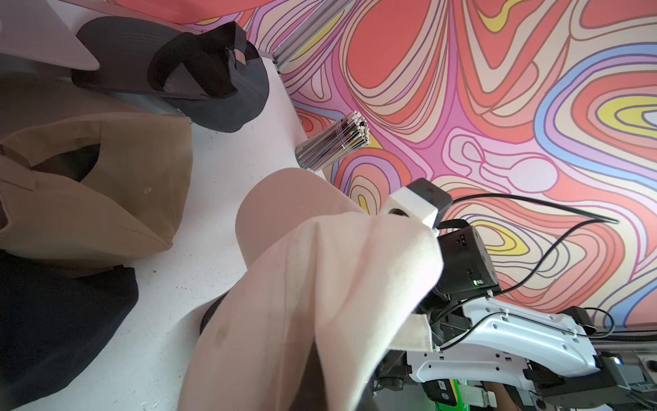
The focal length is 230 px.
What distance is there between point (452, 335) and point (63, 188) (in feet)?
1.34

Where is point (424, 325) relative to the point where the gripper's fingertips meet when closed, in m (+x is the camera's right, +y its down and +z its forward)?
(0.071, 0.037, 0.079)

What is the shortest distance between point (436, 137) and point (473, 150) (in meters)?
0.09

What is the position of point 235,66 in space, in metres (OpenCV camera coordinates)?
(-0.144, -0.192, 0.348)

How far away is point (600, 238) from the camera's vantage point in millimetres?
537

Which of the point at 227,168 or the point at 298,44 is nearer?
the point at 227,168

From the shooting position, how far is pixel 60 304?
157mm

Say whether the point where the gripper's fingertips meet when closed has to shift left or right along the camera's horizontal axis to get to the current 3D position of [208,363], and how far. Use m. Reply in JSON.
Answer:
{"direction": "left", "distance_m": 0.043}

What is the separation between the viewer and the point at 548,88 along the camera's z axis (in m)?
0.50

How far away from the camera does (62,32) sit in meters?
0.28

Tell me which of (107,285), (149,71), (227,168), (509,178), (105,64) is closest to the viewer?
(107,285)

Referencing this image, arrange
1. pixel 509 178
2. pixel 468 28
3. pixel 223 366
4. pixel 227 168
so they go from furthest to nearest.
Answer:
1. pixel 509 178
2. pixel 468 28
3. pixel 227 168
4. pixel 223 366

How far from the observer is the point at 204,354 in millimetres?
83

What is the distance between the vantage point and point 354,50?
25.30 inches

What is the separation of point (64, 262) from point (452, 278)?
33.1cm

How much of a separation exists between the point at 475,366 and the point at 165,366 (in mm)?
344

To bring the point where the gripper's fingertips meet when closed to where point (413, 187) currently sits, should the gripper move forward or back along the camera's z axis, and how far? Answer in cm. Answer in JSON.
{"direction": "forward", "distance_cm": 7.4}

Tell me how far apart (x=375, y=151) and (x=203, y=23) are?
50.3 centimetres

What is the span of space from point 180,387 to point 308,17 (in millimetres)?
776

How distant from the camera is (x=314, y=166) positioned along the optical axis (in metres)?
0.62

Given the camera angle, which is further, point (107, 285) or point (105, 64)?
point (105, 64)

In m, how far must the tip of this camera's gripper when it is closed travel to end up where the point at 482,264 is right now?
0.18

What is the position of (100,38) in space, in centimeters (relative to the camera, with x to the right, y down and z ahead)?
(-30.4, -20.2, 30.3)

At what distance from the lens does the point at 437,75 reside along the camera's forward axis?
1.891ft

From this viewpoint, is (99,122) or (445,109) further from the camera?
(445,109)

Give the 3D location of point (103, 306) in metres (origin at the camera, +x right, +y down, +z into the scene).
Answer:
(-0.178, 0.077, 0.181)

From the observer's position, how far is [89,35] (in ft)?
0.98
